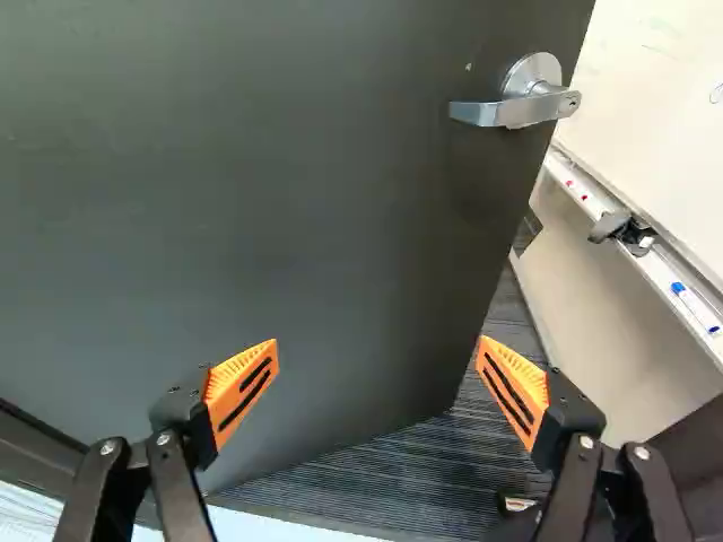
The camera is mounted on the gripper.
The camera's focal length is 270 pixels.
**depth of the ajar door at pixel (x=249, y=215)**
32.5 cm

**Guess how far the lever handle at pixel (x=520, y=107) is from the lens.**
28.7 cm

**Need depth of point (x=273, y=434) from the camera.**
68.2 cm

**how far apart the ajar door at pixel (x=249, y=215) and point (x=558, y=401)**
33.8 cm

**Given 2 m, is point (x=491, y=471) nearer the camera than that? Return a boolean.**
True

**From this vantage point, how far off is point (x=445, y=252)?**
46.7 cm

